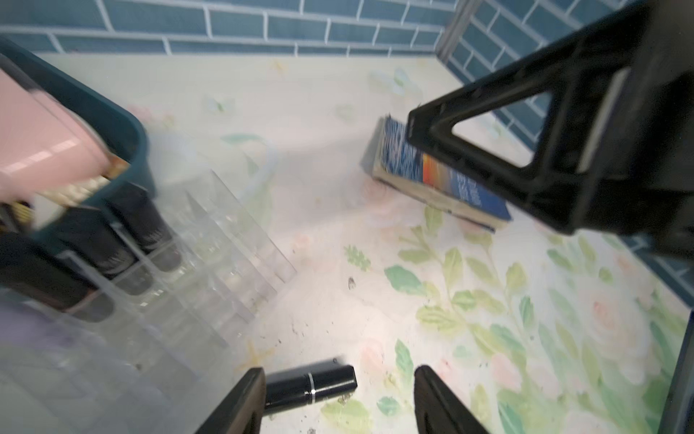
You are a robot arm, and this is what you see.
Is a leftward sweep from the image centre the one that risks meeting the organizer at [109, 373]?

Yes.

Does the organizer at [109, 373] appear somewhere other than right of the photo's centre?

Yes.

